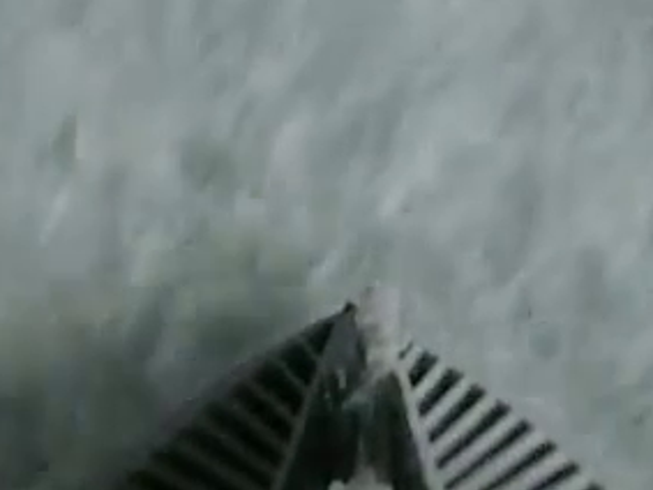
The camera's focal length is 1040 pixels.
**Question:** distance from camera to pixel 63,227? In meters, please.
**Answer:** Maybe 0.174 meters.

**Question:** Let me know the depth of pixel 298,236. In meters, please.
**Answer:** Depth: 0.163 meters.

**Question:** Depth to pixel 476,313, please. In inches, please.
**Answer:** Around 6.0 inches.

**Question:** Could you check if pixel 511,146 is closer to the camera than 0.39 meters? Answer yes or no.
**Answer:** yes

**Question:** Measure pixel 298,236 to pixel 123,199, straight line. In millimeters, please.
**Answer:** Close to 31 millimeters.

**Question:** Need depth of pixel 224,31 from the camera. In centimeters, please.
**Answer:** That's 17.5 centimeters.

